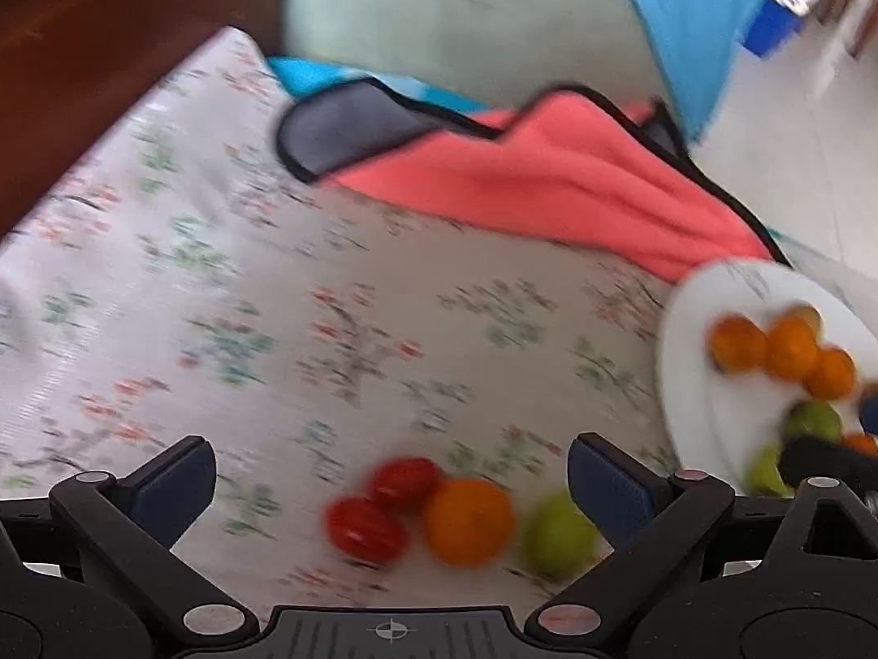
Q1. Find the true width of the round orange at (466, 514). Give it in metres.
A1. 0.032m

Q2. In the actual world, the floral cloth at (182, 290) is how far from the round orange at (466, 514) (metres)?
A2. 0.160m

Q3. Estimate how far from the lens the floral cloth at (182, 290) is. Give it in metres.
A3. 0.267m

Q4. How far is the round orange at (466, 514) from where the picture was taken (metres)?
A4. 0.196m

